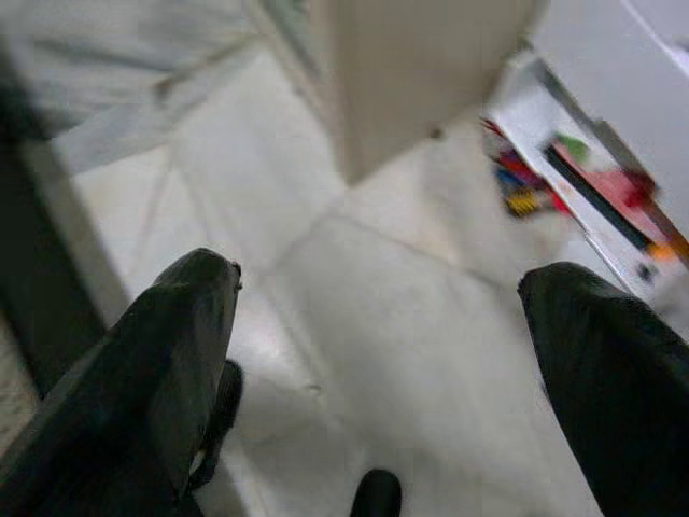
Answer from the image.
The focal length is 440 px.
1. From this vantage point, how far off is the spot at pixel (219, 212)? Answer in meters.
0.729 meters.
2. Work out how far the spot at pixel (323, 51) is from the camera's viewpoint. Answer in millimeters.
403 millimeters.
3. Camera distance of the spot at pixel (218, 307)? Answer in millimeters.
87 millimeters.
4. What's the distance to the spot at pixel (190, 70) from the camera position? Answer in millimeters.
822 millimeters.
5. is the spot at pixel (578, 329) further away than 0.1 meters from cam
No.
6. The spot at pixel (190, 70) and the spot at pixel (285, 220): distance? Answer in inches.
14.3 inches.
